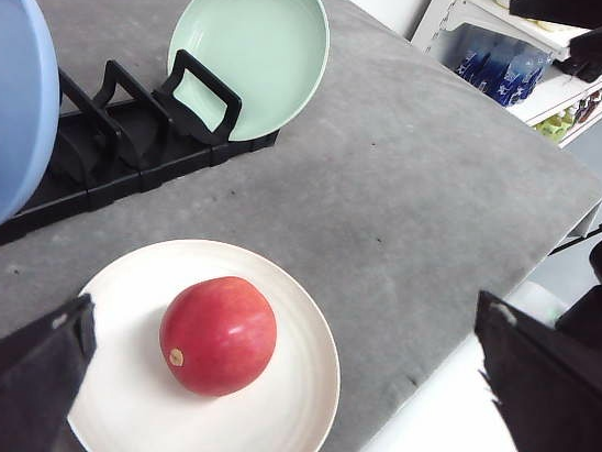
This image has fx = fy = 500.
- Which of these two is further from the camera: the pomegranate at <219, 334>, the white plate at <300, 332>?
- the white plate
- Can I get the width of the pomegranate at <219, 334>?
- ~7.6 cm
